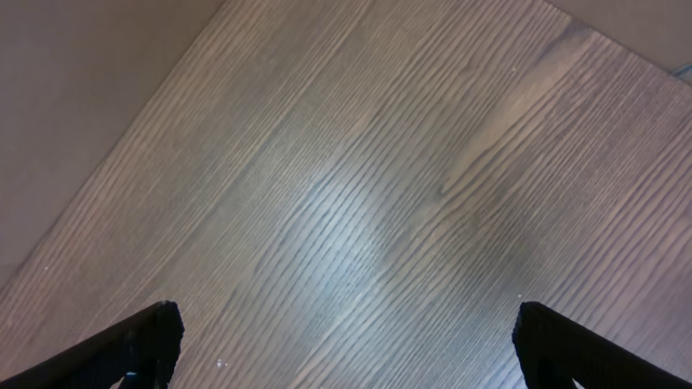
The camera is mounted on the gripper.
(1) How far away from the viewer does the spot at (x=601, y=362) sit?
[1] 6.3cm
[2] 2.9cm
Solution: [1] 6.3cm
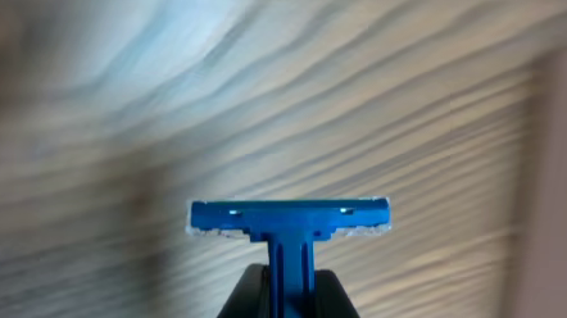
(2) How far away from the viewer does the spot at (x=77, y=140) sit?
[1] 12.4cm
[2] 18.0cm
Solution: [1] 12.4cm
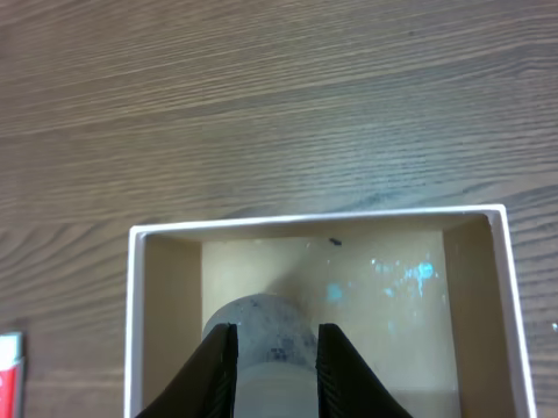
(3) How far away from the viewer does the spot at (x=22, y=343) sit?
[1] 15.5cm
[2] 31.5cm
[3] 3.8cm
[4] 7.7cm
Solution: [2] 31.5cm
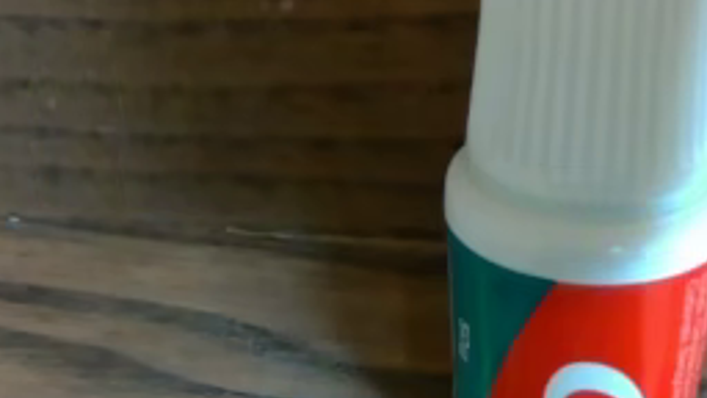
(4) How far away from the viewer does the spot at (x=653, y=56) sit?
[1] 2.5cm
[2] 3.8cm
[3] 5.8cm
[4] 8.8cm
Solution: [3] 5.8cm
